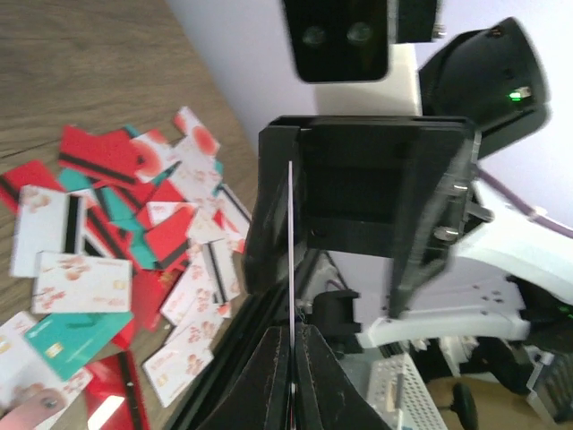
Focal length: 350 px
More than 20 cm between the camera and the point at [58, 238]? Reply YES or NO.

YES

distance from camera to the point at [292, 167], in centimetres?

14.9 cm

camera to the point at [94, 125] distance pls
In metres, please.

0.407 m

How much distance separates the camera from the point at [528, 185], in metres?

0.637 m

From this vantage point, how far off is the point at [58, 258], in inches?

12.7 in

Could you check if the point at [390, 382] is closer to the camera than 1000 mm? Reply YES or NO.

YES

